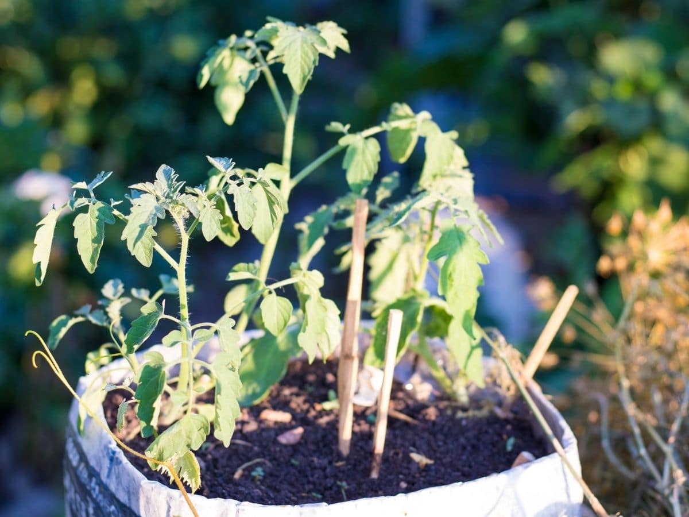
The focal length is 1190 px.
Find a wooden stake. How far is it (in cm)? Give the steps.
Position in the image: (352, 330)
Edges: (341, 454), (362, 199)
Apparent size = √((362 − 341)² + (454 − 199)²) = 256 px
Actual size ≈ 16.2 cm
Depth = focal length × actual size ÷ apparent size = 1190 × 16.2 ÷ 256 = 75.3 cm
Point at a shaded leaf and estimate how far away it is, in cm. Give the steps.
Position in the image: (226, 396)
Edges: (225, 446), (227, 352)
Apparent size = √((227 − 225)² + (446 − 352)²) = 94 px
Actual size ≈ 5.1 cm
Depth = focal length × actual size ÷ apparent size = 1190 × 5.1 ÷ 94 = 64.6 cm
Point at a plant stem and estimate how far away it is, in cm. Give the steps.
Position in the image: (276, 231)
Edges: (243, 331), (297, 95)
Apparent size = √((297 − 243)² + (331 − 95)²) = 242 px
Actual size ≈ 15.8 cm
Depth = focal length × actual size ÷ apparent size = 1190 × 15.8 ÷ 242 = 77.7 cm
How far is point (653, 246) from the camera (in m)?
0.97
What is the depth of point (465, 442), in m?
0.78
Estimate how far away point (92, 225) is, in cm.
66.0
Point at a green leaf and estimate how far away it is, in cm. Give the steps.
Position in the image: (461, 294)
Edges: (454, 227), (472, 379)
Apparent size = √((472 − 454)² + (379 − 227)²) = 153 px
Actual size ≈ 9.2 cm
Depth = focal length × actual size ÷ apparent size = 1190 × 9.2 ÷ 153 = 71.6 cm
